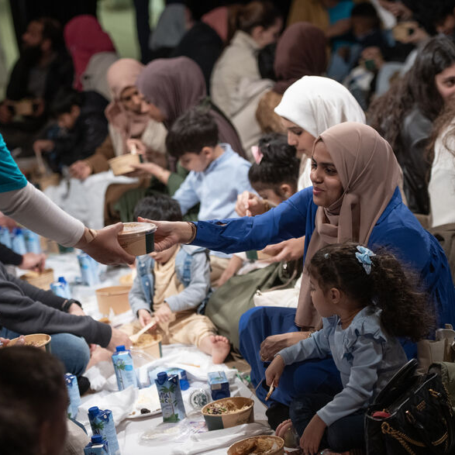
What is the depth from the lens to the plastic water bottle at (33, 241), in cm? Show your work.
Opposite edges: (30, 230), (34, 253)
True span parallel to the image plane: about 18.9 cm
Span in the image = sqrt((34 - 30)^2 + (253 - 230)^2) = 23 px
Focal length: about 700 px
Distance = focal length * true span / span in the image = 700 * 18.9 / 23 = 575.2 cm
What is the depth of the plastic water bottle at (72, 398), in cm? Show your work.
Opposite edges: (71, 373), (75, 419)
True span parallel to the image plane: about 19.3 cm
Span in the image = sqrt((75 - 71)^2 + (419 - 373)^2) = 46 px
Distance = focal length * true span / span in the image = 700 * 19.3 / 46 = 293.7 cm
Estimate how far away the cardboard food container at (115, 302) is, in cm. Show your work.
Opposite edges: (96, 300), (128, 300)
True span parallel to the image plane: about 19.5 cm
Span in the image = 128 - 96 = 32 px
Distance = focal length * true span / span in the image = 700 * 19.5 / 32 = 426.6 cm
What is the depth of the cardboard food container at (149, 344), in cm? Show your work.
Opposite edges: (132, 346), (161, 346)
True span parallel to the image plane: about 14.5 cm
Span in the image = 161 - 132 = 29 px
Distance = focal length * true span / span in the image = 700 * 14.5 / 29 = 350.0 cm
